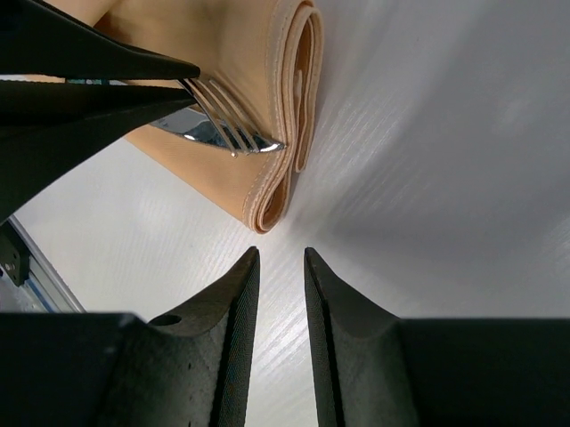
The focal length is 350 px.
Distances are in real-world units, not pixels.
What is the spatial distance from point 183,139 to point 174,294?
4.89 inches

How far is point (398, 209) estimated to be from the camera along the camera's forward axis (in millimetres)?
132

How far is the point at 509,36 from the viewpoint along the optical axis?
9.9 cm

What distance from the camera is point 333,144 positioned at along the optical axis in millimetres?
139

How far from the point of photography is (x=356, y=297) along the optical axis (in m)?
0.09

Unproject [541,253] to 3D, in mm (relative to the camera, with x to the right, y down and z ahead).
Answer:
(81, 13, 109)

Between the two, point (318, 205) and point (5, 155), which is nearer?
point (5, 155)

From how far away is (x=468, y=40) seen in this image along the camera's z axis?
10.4 cm

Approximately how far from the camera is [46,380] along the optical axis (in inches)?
1.18

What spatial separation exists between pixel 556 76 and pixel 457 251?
6.0 cm

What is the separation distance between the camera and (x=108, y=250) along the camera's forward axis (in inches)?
10.85

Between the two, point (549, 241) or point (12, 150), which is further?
point (549, 241)

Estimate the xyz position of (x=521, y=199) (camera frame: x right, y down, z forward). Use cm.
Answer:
(7.4, -0.4, 10.8)

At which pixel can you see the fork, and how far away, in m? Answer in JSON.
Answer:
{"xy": [230, 129], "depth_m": 0.136}

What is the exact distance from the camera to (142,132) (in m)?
0.17

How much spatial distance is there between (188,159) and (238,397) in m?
0.11

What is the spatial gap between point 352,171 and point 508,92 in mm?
57

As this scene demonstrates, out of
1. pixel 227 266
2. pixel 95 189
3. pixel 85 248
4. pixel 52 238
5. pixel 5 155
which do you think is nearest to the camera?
pixel 5 155
